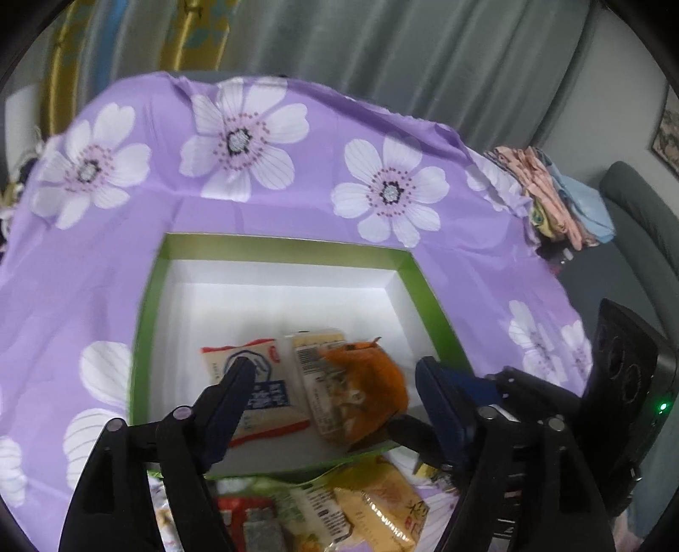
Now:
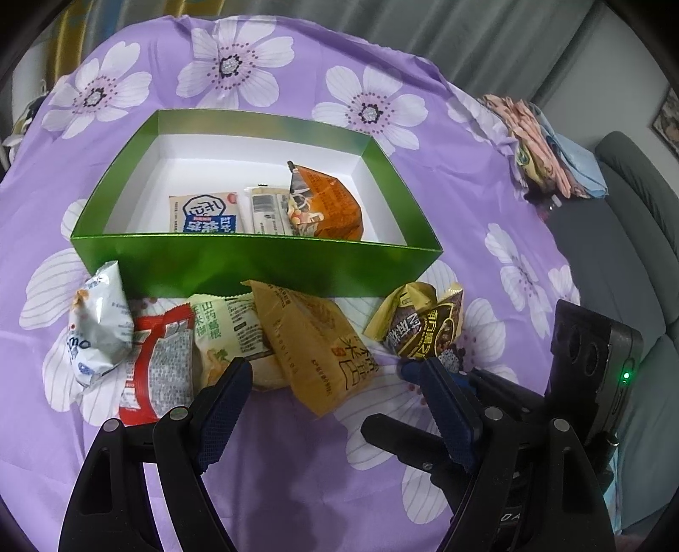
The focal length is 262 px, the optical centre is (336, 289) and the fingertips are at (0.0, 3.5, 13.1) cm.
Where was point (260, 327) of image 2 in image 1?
[342, 513]
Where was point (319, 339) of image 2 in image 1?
[395, 521]
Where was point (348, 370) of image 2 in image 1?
[416, 534]
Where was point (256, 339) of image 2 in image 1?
[341, 523]
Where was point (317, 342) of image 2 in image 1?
[394, 525]
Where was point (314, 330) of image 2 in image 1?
[391, 516]
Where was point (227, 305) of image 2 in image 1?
[305, 494]
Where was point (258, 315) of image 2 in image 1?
[338, 503]
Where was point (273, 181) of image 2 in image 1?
[314, 323]
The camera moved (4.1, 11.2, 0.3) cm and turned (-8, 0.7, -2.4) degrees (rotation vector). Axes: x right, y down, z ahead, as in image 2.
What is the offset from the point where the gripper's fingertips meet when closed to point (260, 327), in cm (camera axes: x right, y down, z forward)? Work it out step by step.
Same point in image 1: (342, 513)
Lens distortion: too large to triangulate
Depth by eye ≈ 14.9 cm
Right of the camera ≈ -4.5 cm
Down from the camera ≈ 2.2 cm
From the fingertips = (right, down, depth) − fingertips = (-4.5, 2.2, 14.9) − (0.0, 3.5, 13.1) = (-4.5, -1.3, 1.8) cm
Between the fingers? no
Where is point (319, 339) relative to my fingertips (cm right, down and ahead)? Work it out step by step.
Same point in image 1: (395, 521)
Lens distortion: too large to triangulate
Depth by eye ≈ 13.8 cm
Right of the camera = (x − centre x) × depth ÷ focal length = (319 − 336) × 13.8 ÷ 262 = -0.9 cm
Down from the camera = (y − centre y) × depth ÷ focal length = (339 − 289) × 13.8 ÷ 262 = 2.6 cm
From the fingertips = (right, down, depth) − fingertips = (-0.9, 2.6, 13.8) − (0.0, 3.5, 13.1) = (-0.9, -0.9, 0.7) cm
Between the fingers? maybe
